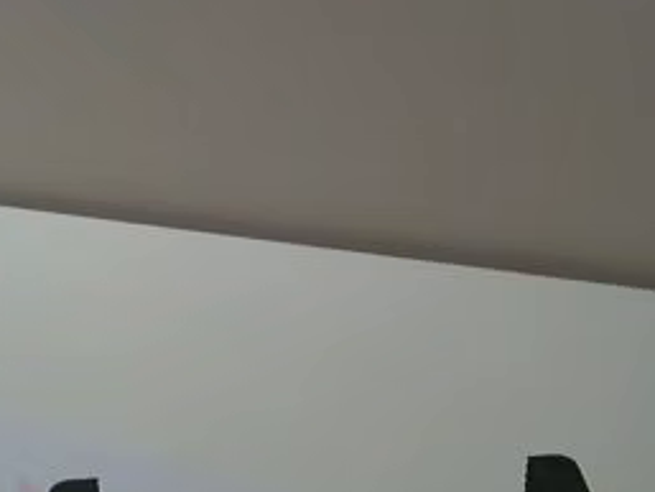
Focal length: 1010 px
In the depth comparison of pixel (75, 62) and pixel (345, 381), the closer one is pixel (345, 381).
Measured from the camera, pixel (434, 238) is 43.8 centimeters away.
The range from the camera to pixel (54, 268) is 41.3 centimeters.
